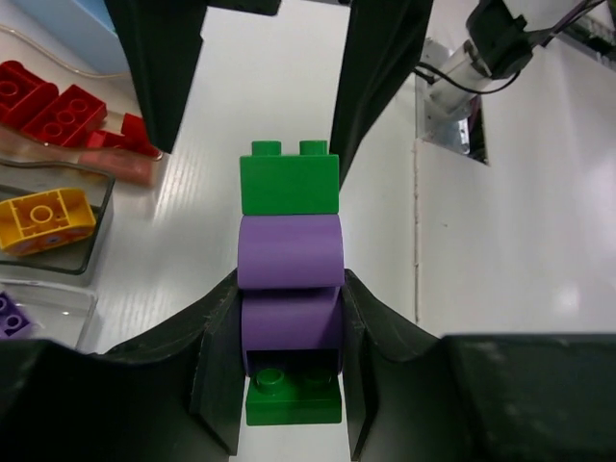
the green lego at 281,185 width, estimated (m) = 0.019
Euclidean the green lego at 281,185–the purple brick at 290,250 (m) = 0.022
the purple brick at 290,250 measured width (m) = 0.032
